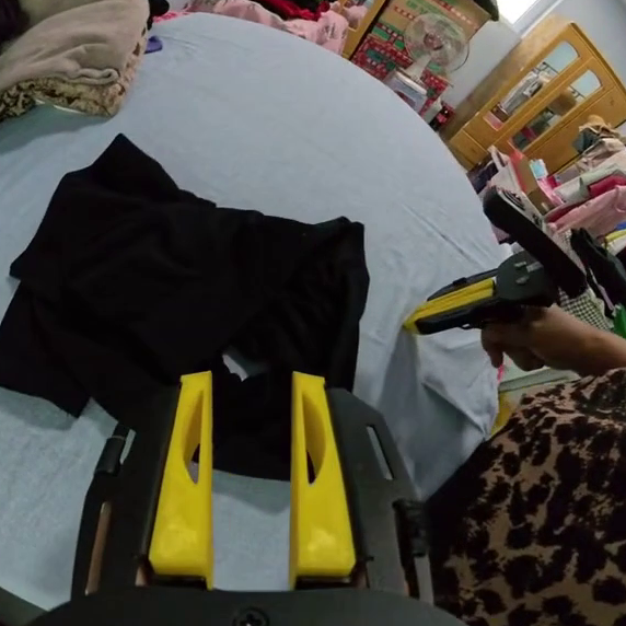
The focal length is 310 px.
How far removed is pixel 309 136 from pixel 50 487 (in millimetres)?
654

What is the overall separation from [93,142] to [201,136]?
165mm

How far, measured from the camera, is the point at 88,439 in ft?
0.696

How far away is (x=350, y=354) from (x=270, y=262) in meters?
0.138

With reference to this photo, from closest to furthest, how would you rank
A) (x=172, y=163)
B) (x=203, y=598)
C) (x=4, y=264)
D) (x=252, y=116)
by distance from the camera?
(x=203, y=598)
(x=4, y=264)
(x=172, y=163)
(x=252, y=116)

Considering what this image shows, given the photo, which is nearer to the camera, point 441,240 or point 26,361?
point 26,361

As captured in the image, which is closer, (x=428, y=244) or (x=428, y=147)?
(x=428, y=244)

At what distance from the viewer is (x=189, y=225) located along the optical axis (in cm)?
30.4

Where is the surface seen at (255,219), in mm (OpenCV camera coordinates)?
(-62, -109, 348)

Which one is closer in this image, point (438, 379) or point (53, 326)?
point (53, 326)

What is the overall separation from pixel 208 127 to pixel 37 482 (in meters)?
0.543

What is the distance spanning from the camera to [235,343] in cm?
31.5

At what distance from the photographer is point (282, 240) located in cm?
34.0

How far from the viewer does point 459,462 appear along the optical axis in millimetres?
401

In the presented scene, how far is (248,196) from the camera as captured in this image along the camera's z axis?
0.418 metres

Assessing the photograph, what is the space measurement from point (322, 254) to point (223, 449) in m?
0.268

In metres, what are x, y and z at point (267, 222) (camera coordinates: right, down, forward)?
(-0.048, -0.103, 0.347)

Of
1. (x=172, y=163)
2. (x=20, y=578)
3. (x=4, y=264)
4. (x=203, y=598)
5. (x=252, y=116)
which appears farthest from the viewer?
(x=252, y=116)

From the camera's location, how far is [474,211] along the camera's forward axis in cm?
73.7

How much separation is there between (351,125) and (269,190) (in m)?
0.351

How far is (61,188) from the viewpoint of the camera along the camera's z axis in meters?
0.273

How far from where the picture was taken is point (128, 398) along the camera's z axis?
22.9 centimetres

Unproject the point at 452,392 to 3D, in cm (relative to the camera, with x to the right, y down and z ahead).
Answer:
(21.8, 11.0, 44.5)
